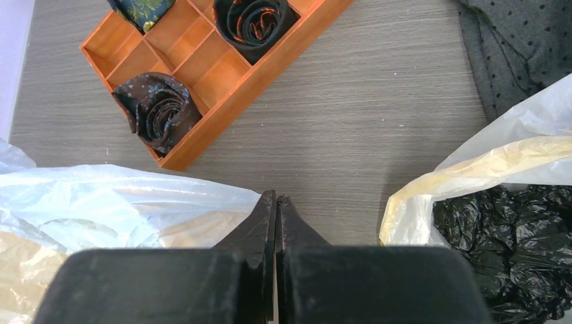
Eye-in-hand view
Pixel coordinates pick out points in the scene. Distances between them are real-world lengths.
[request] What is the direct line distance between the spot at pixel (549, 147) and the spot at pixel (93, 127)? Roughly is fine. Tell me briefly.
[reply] Close to 571 mm.
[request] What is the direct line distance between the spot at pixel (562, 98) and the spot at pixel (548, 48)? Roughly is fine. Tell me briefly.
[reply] Close to 127 mm.
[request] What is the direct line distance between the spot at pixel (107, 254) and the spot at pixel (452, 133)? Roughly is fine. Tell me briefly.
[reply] Close to 358 mm.
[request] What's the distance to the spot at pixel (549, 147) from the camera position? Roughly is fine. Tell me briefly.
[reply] It's roughly 165 mm from the lens.
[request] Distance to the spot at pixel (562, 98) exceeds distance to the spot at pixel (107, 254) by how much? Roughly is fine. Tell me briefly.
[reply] 166 mm.
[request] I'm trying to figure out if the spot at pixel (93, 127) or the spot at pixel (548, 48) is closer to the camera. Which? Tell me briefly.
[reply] The spot at pixel (548, 48) is nearer the lens.
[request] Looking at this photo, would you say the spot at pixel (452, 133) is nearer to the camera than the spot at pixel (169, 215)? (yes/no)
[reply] no
